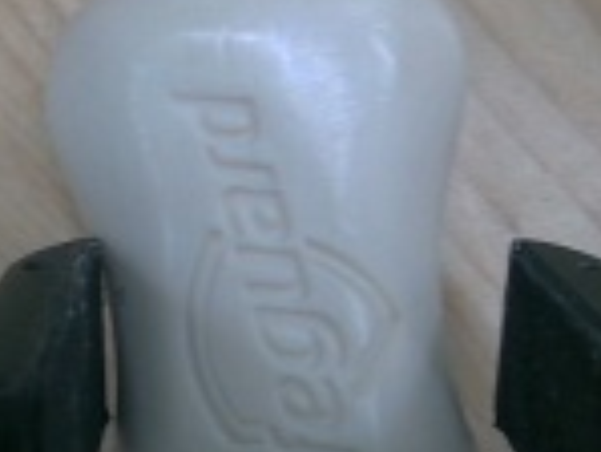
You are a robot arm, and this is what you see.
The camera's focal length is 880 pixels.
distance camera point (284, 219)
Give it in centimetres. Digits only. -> 8.3
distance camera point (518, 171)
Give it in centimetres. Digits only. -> 12.6
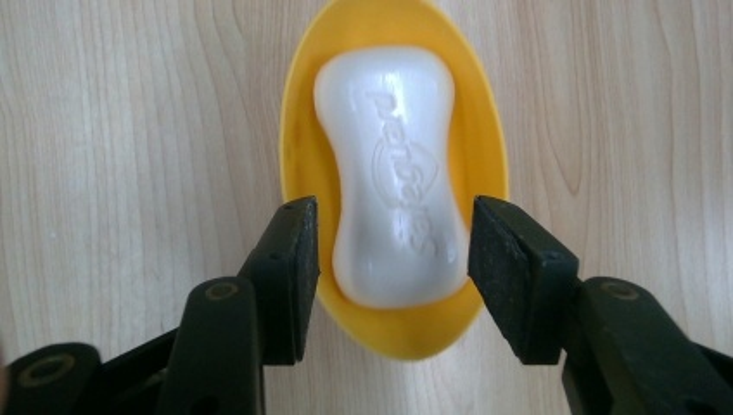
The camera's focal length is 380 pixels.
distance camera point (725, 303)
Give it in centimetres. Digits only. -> 18.2
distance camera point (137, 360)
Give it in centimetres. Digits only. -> 6.3
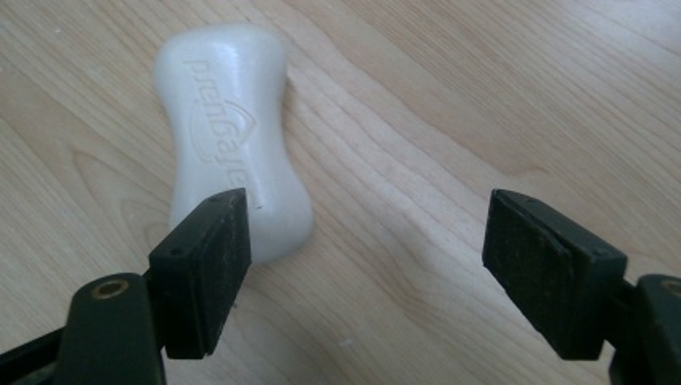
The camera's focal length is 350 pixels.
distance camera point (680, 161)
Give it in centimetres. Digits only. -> 14.7
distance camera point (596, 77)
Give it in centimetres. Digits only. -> 15.3
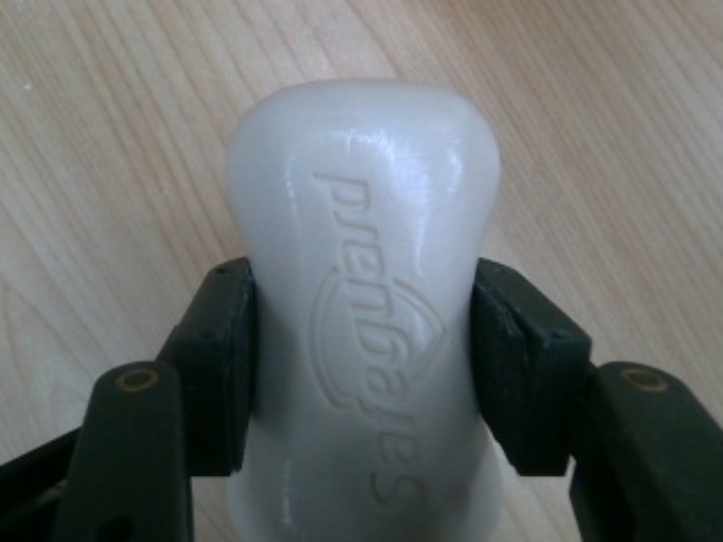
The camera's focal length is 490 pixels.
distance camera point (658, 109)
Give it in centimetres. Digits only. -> 14.7
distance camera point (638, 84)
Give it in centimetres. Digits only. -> 14.6
